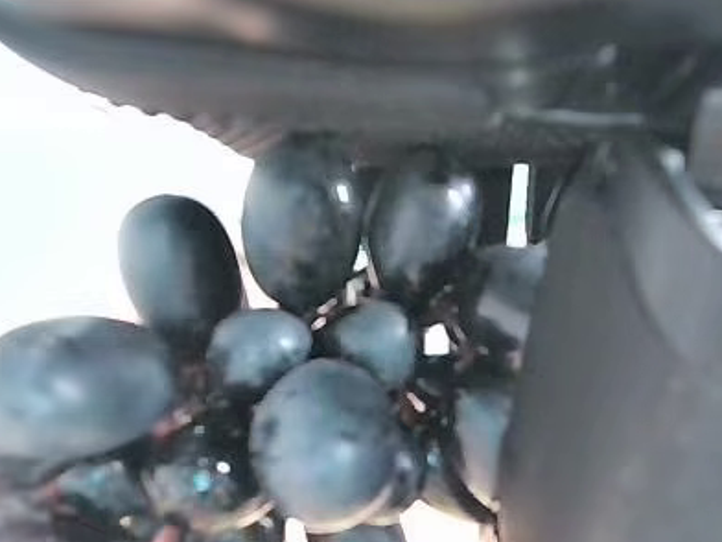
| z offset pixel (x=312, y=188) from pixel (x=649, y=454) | 40 millimeters |
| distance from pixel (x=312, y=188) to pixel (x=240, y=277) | 22 millimeters |
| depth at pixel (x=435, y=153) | 85 millimeters |
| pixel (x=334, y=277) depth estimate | 89 millimeters |
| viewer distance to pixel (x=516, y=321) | 76 millimeters |
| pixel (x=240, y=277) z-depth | 97 millimeters |
